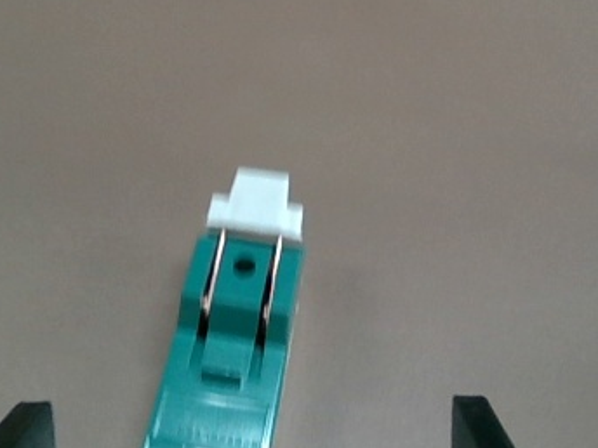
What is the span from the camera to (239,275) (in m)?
0.258

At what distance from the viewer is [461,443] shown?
5.66 inches

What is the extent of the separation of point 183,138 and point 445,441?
19.2 cm

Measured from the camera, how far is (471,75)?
1.308 ft

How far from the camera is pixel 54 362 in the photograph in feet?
0.902

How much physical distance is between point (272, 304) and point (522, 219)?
154 mm

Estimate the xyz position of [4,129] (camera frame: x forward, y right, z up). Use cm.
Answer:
(34.2, -15.2, 4.9)

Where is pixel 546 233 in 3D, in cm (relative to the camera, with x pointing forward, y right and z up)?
(33.4, 12.2, -0.4)

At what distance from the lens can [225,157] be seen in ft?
1.130

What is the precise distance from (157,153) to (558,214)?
0.206 meters

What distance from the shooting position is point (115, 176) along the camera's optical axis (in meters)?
0.332

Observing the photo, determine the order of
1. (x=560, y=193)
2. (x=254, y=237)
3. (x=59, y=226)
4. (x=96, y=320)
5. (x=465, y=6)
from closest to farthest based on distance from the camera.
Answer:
1. (x=254, y=237)
2. (x=96, y=320)
3. (x=59, y=226)
4. (x=560, y=193)
5. (x=465, y=6)

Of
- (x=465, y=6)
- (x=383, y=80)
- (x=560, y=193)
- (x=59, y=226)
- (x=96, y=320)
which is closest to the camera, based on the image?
(x=96, y=320)

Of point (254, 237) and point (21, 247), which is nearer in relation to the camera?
point (254, 237)

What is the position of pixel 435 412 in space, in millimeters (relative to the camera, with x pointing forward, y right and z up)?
(277, 54, -75)

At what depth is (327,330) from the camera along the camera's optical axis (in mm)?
294

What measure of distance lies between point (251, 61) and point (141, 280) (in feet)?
0.505

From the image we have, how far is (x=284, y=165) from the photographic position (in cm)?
34.5

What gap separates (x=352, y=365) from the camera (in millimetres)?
286

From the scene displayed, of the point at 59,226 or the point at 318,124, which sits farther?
the point at 318,124

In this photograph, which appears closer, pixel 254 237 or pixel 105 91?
pixel 254 237

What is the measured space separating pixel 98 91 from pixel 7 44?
0.220 feet

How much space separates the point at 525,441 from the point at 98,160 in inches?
9.14
